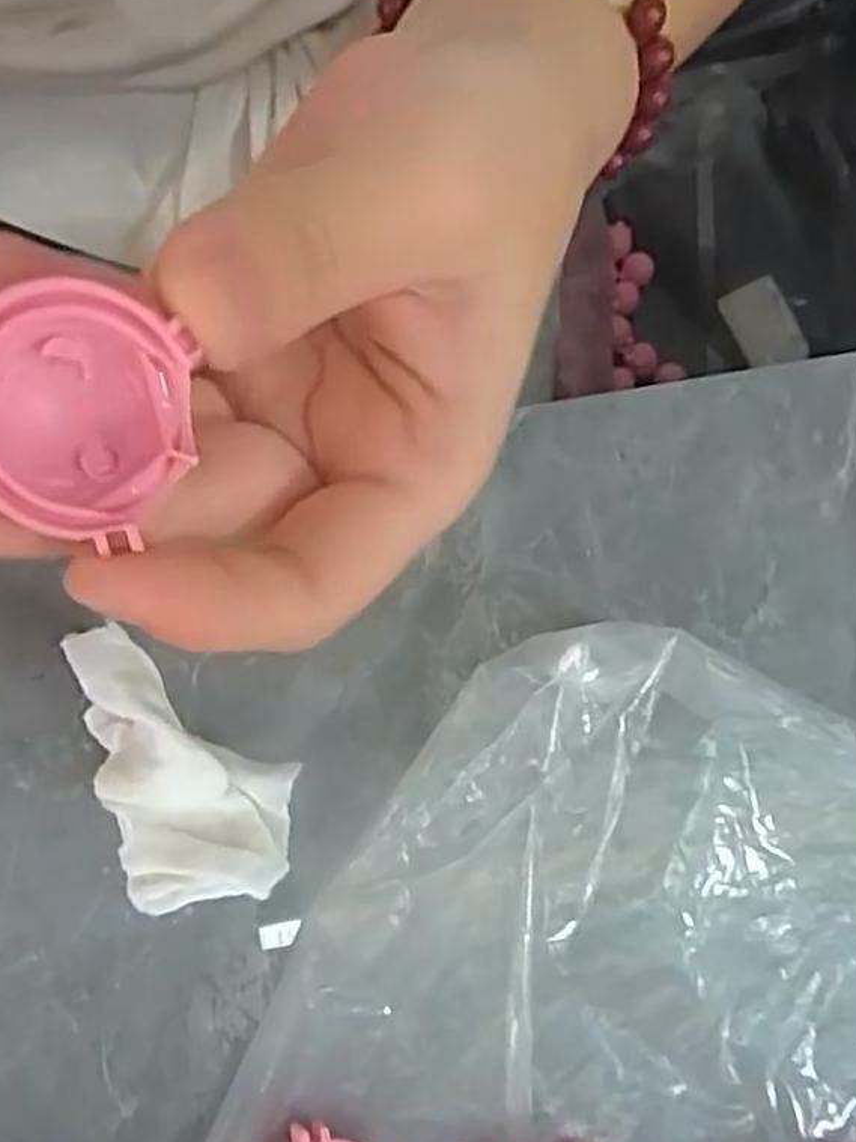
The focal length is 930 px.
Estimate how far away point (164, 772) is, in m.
0.174
